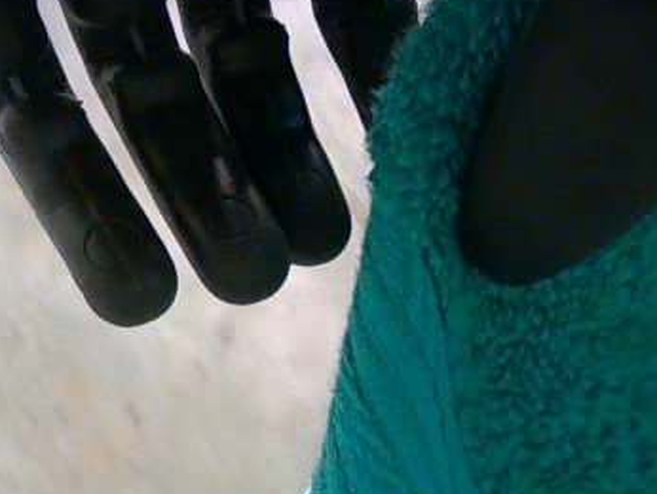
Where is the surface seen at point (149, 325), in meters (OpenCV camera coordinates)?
(-0.163, 0.072, 0.672)

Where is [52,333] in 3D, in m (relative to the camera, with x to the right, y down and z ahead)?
(-0.254, 0.080, 0.680)

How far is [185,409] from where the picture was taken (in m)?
0.617

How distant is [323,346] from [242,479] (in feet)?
0.437

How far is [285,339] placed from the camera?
2.123ft

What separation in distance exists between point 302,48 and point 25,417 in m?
0.505

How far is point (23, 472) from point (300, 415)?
0.768 feet

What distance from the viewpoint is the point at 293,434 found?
0.593m

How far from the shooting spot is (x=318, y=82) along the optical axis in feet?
2.761

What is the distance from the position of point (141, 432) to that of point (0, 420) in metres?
0.129

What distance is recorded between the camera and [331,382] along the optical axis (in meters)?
0.620

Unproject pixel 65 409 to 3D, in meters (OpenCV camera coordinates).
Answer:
(-0.226, 0.140, 0.631)

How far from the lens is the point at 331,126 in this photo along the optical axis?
800mm

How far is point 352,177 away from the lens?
0.752 m

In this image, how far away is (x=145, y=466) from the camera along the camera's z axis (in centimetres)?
59.1

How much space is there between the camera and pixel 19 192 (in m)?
0.793
